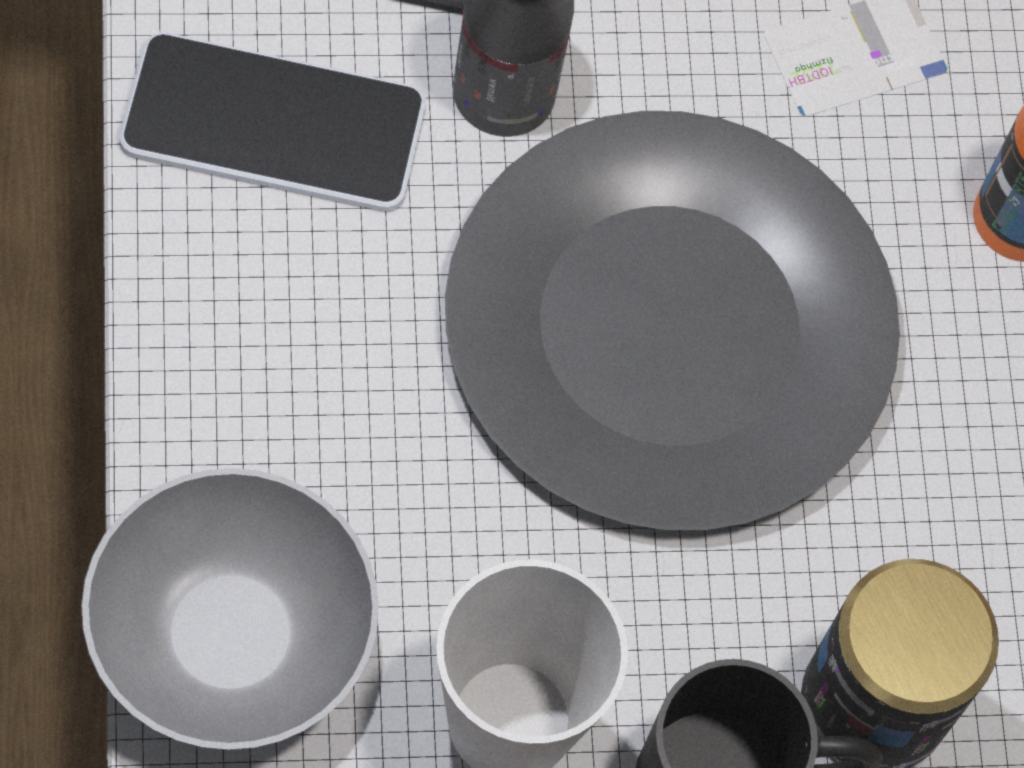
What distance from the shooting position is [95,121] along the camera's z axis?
241.7cm

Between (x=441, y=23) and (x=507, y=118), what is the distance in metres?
0.076

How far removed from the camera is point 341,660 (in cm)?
150.1

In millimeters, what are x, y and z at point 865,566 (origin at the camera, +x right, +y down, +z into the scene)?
(175, 90, 1567)

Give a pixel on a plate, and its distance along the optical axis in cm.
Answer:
[672, 320], 160.4 cm

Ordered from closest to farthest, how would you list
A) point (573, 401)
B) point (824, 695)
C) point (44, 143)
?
point (824, 695), point (573, 401), point (44, 143)

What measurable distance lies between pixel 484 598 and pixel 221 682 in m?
0.147

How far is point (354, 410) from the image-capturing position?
1.575m

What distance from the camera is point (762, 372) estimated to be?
1.598 m

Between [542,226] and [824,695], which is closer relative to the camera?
[824,695]

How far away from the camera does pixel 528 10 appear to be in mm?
1541

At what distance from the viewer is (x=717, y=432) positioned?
1.583m

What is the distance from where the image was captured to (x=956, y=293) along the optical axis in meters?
1.629

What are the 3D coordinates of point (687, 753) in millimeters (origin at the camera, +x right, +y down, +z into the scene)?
(84, 177, 1518)

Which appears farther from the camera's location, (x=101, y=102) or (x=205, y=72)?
(x=101, y=102)

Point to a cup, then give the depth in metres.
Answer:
[528,663], 1.524 metres

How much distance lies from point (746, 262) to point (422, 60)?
0.660ft

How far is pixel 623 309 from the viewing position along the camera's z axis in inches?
63.16

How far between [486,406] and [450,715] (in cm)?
18.2
